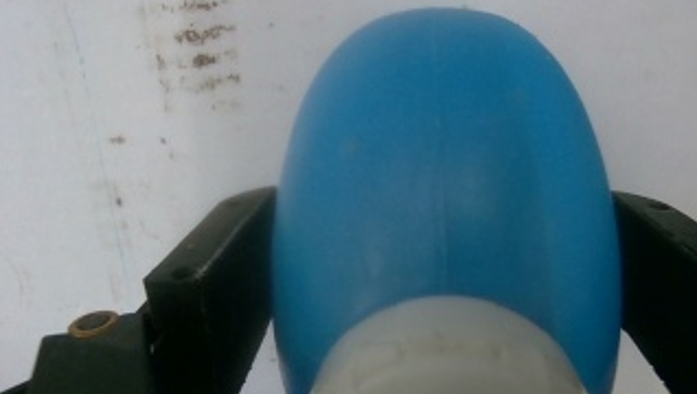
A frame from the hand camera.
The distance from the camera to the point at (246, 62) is 22.3 cm.
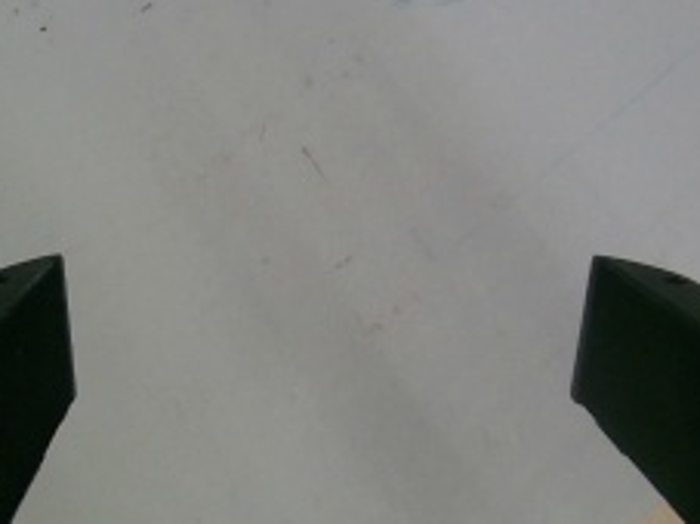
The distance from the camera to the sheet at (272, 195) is 25.3 cm.
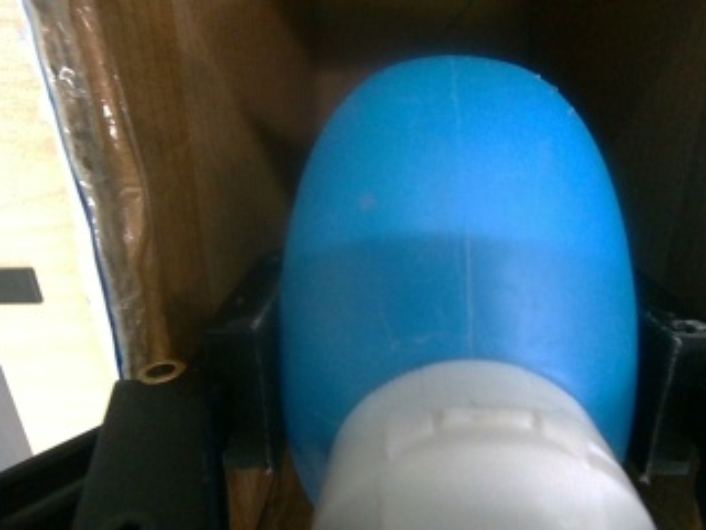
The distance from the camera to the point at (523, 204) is 6.9 cm.
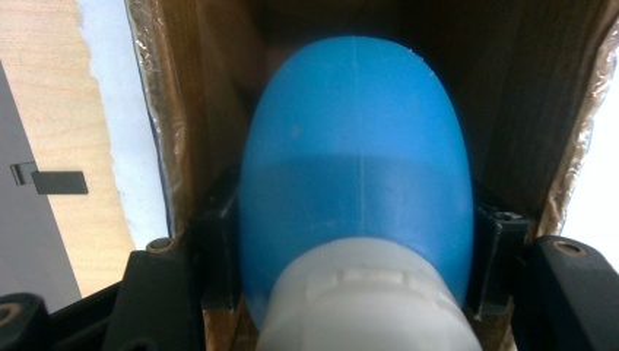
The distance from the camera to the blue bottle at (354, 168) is 6.9 cm.
